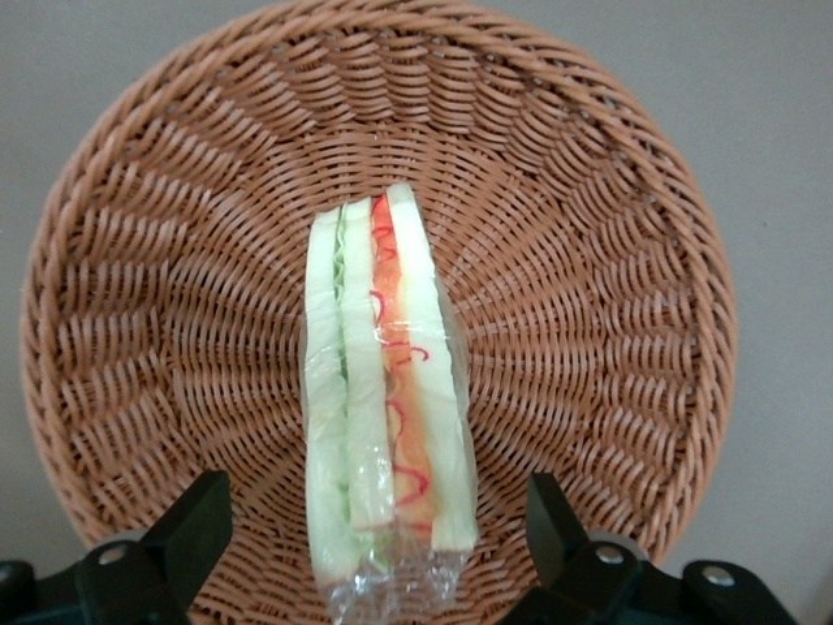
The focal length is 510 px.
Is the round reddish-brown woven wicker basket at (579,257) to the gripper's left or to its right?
Right.

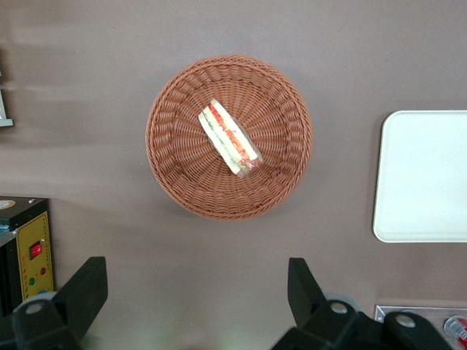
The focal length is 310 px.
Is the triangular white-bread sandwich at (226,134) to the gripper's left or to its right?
Right.

